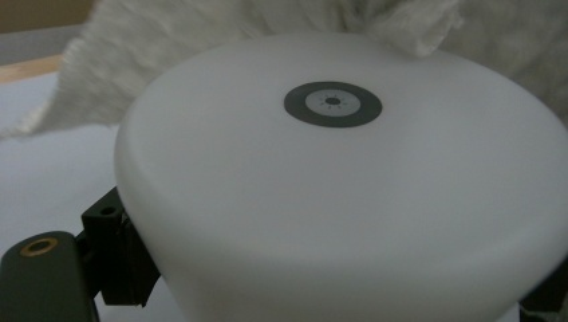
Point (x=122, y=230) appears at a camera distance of 3 inches.
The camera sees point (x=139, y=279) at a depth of 3 inches.
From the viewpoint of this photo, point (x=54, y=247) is 3 inches away.
